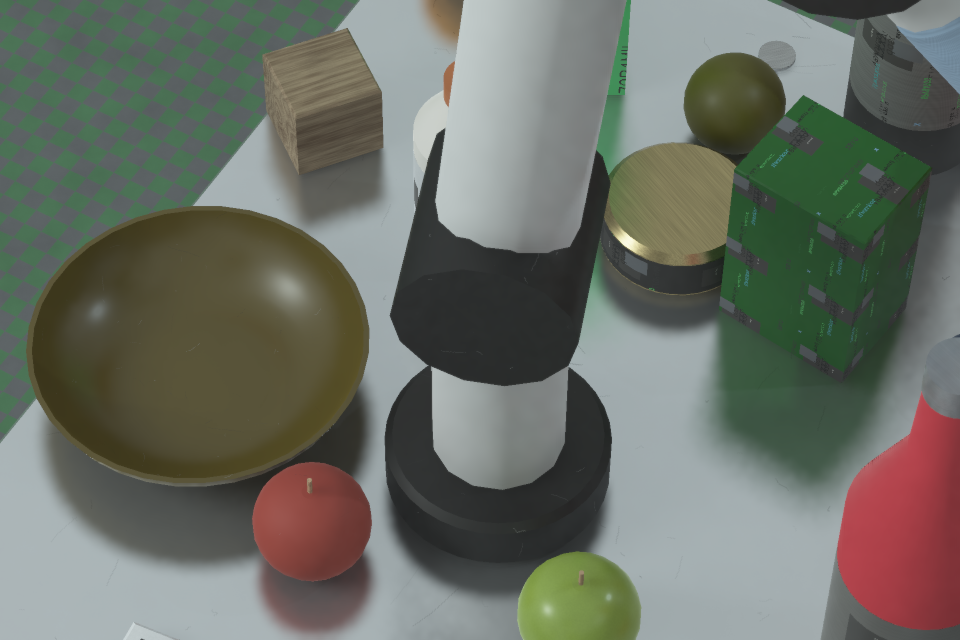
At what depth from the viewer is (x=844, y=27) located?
307.8 centimetres

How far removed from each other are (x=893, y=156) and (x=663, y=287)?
0.16 m

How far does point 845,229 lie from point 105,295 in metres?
0.40

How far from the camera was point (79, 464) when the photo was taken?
1.69 m

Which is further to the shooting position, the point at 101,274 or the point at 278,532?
the point at 101,274

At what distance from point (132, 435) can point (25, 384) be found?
1.16 m

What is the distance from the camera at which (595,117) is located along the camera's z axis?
1419 millimetres

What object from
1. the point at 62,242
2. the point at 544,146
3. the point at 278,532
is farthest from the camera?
the point at 62,242

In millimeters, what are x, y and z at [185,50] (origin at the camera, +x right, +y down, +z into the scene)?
(-278, -255, 3056)

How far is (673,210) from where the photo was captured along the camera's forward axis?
1742mm

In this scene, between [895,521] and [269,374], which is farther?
[269,374]

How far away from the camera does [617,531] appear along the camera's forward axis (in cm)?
166.2

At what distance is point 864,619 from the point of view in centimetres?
146.8

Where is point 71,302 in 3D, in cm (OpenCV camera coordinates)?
(-21.7, -0.9, 171.5)

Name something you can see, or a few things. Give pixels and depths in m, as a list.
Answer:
- can (669, 217): 1.739 m
- box (822, 237): 1.639 m

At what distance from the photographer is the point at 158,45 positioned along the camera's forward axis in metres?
3.06

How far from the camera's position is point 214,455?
168.3 cm

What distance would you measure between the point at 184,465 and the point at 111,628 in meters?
0.10
